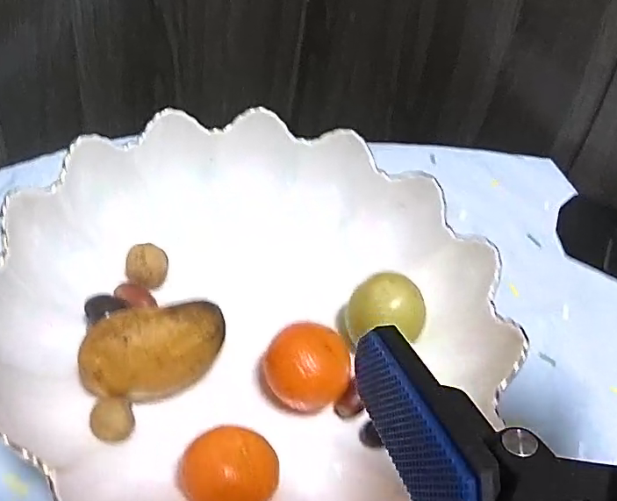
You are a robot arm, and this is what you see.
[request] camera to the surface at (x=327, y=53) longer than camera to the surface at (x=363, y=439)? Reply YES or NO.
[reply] YES
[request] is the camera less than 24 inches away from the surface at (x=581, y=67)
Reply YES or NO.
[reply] YES
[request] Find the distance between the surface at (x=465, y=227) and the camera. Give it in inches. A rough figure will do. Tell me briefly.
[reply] I'd say 17 inches.
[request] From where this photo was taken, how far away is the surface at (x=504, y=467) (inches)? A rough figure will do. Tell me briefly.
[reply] Depth: 3 inches.
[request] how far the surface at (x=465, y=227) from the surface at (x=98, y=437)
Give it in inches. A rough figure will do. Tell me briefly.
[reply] Looks like 12 inches.
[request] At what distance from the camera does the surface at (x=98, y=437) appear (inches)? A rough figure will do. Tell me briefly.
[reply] 9 inches, roughly.
